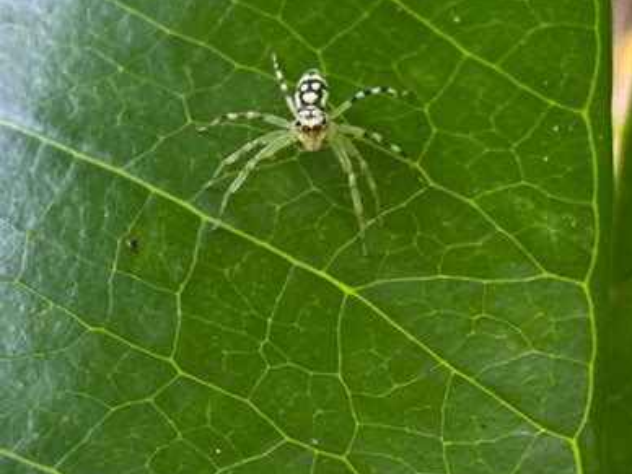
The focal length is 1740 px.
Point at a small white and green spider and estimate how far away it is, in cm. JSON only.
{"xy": [310, 137], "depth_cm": 12.7}
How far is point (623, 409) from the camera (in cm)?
13.6
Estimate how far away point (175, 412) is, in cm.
11.8
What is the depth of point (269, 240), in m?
0.12
